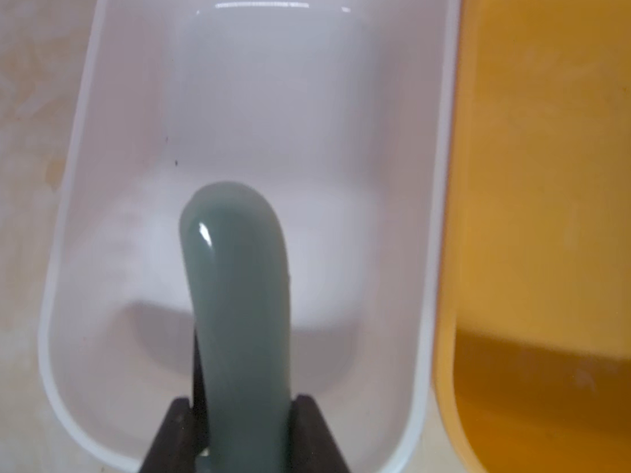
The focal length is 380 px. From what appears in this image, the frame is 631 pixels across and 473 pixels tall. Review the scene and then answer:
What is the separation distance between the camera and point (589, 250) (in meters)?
0.225

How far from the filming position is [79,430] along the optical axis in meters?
0.150

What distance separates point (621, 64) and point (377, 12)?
126 mm

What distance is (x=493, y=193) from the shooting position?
223mm

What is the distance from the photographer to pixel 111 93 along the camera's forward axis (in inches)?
6.77

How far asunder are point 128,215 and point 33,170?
0.082 m

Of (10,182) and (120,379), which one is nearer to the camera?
(120,379)

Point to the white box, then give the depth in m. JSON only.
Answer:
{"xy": [80, 128], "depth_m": 0.153}

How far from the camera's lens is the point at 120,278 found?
0.204m

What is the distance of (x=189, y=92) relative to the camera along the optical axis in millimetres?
217

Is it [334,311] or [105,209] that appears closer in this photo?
[105,209]

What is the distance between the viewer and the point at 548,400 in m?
0.223

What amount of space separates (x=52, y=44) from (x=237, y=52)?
0.427 ft

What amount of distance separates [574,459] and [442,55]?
0.173 m

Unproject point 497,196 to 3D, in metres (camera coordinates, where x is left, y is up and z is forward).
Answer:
(-0.091, 0.021, 0.223)

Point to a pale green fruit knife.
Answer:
(235,277)

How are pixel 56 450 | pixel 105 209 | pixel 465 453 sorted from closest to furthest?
pixel 465 453
pixel 105 209
pixel 56 450

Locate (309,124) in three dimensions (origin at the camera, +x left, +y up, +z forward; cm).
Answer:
(0.5, 6.1, 22.0)

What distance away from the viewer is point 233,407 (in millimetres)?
85
